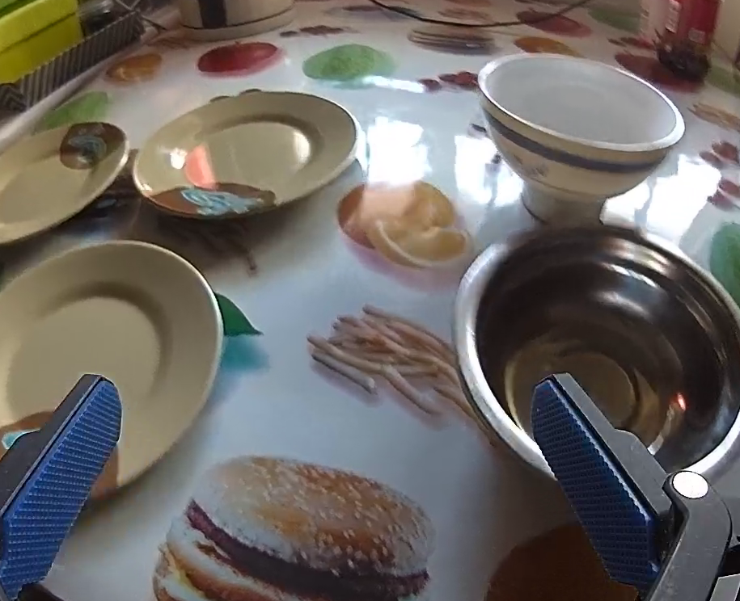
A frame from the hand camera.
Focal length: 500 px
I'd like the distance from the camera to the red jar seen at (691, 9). Depth: 36cm.
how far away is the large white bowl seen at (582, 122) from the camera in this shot That's 26cm.
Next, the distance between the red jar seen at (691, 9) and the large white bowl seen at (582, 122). They're about 29cm apart.
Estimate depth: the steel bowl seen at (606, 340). Maybe 21cm.
